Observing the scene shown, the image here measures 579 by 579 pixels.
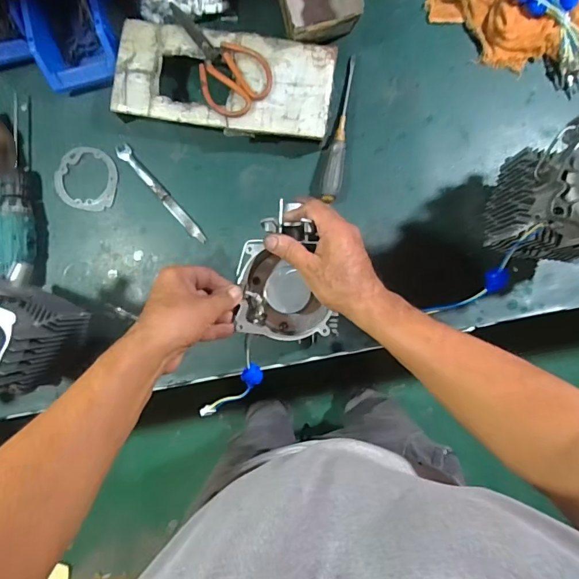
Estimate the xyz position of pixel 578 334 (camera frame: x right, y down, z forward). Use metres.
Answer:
(0.862, 0.135, 1.321)

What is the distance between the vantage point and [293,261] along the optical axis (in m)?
0.474

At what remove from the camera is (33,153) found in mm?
741

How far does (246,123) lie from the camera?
657 mm

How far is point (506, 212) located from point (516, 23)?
318 mm

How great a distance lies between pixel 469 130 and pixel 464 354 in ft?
1.449

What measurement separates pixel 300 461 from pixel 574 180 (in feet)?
1.306

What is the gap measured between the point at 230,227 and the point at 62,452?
0.457 meters

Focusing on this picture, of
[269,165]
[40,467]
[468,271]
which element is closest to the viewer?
[40,467]

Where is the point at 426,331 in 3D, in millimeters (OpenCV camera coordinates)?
(128, 39, 412)

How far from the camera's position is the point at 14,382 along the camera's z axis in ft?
1.851

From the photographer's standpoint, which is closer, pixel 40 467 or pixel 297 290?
pixel 40 467

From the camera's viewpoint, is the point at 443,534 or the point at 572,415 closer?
the point at 443,534

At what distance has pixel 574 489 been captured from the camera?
32.7 cm

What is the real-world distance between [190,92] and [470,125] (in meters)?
0.447

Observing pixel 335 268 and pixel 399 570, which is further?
pixel 335 268

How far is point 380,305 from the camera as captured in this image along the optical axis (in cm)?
43.4

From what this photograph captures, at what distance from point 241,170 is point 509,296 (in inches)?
18.20

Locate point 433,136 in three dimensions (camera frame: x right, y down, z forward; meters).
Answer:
(0.224, -0.237, 0.687)

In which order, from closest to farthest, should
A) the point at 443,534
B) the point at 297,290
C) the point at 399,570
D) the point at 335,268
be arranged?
1. the point at 399,570
2. the point at 443,534
3. the point at 335,268
4. the point at 297,290

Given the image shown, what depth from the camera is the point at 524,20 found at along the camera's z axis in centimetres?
66.3

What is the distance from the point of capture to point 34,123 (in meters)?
0.739

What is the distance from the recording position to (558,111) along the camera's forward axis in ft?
2.277
